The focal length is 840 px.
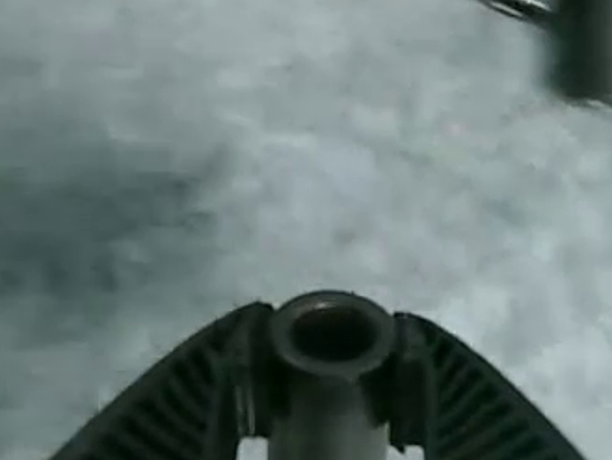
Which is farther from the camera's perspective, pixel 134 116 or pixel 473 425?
pixel 134 116

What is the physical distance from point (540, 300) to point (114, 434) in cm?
11.6

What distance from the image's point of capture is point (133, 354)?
0.20m

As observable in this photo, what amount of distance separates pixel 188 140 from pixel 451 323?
0.07m

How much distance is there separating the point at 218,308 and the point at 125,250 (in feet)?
0.08

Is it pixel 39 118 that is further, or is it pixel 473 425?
pixel 39 118

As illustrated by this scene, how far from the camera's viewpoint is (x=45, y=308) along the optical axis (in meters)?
0.20

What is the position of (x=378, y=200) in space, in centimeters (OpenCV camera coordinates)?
(1.7, -0.7, 19.3)

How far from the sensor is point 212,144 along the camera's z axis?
0.648ft

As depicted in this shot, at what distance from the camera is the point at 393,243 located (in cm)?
19.2

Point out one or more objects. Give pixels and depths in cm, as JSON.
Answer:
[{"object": "black sleeve", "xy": [324, 421], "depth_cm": 11.6}]

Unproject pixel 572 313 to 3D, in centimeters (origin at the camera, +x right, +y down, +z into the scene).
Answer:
(6.0, 1.9, 18.7)

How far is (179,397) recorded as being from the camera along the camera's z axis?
107 mm

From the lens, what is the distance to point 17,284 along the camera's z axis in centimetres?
20.4

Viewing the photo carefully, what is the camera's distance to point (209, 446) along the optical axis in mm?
100

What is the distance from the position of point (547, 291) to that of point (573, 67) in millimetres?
51

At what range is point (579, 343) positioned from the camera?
0.613 ft
